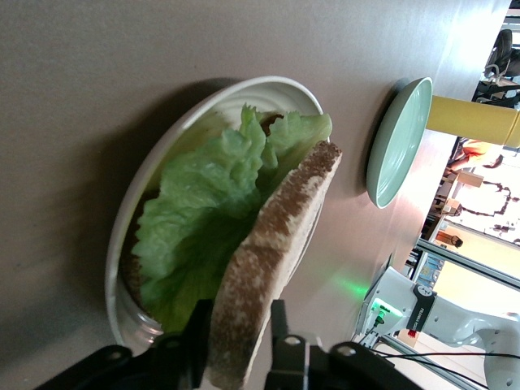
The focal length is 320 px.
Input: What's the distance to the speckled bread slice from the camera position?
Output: Depth: 4.7 in.
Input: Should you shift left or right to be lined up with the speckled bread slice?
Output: Going by the photo, right.
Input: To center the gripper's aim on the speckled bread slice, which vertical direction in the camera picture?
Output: Direction: up.
